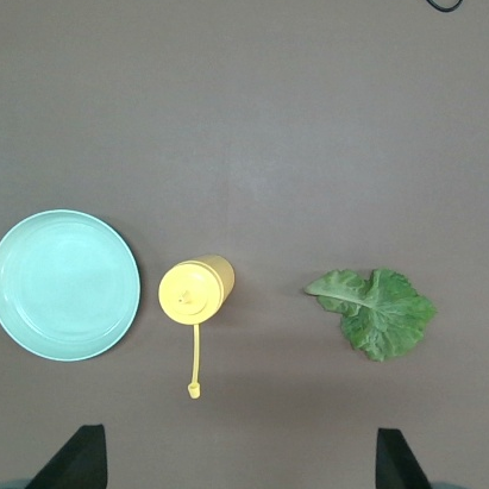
Which has the shorter real-world length, the green lettuce leaf or the mint-green plate located at (63, 275)? Return JSON.
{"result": "green lettuce leaf"}

Toward the mint-green plate located at (63, 275): must the green lettuce leaf shift left or right in the frame? Return JSON.
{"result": "left"}

